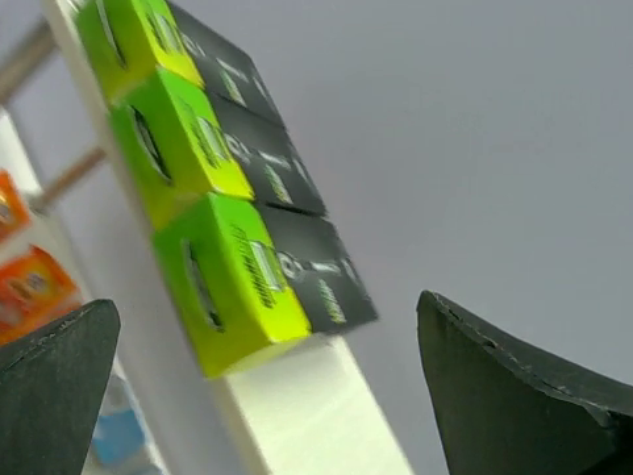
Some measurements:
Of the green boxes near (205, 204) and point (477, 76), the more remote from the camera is point (477, 76).
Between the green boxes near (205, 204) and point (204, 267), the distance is 3.8 centimeters.
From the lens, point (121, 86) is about 34.6 centimeters away.
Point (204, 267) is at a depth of 30.7 centimeters.
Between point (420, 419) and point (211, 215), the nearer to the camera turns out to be point (211, 215).
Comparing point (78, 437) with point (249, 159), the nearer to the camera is point (78, 437).
